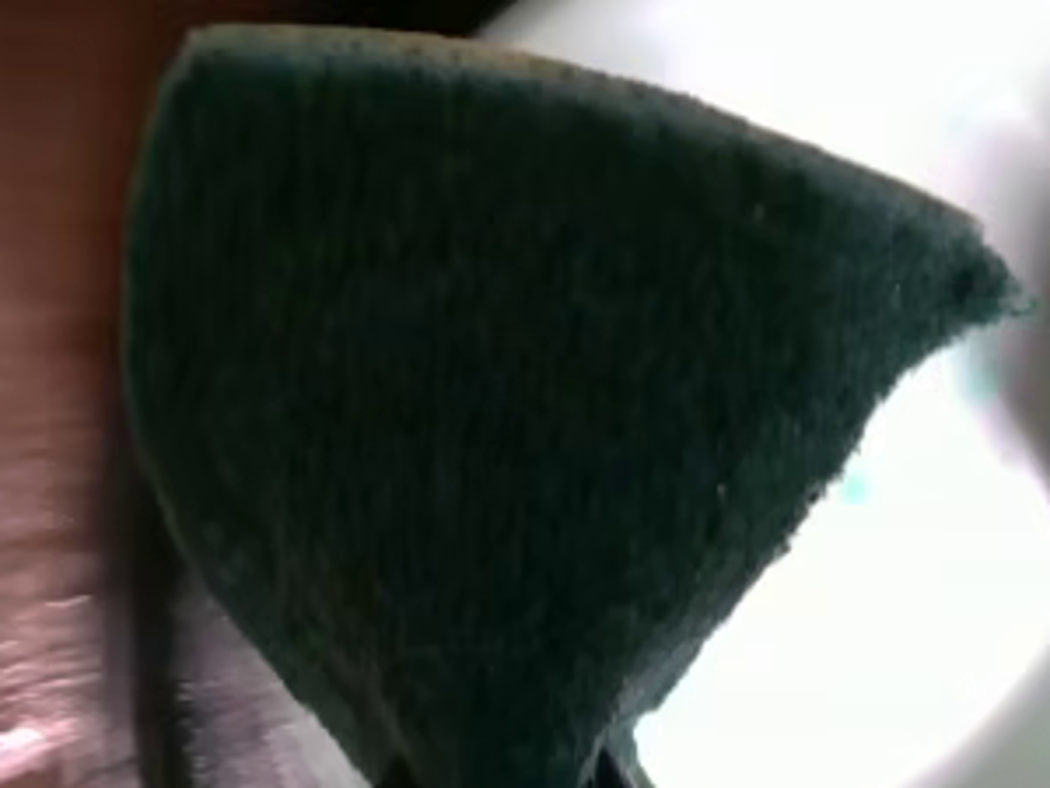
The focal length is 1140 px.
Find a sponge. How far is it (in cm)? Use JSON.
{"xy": [537, 313], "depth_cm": 8.1}
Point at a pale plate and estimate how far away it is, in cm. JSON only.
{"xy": [869, 740], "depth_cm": 22.0}
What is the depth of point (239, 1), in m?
0.165
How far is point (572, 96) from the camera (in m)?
0.084
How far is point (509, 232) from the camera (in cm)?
8.1
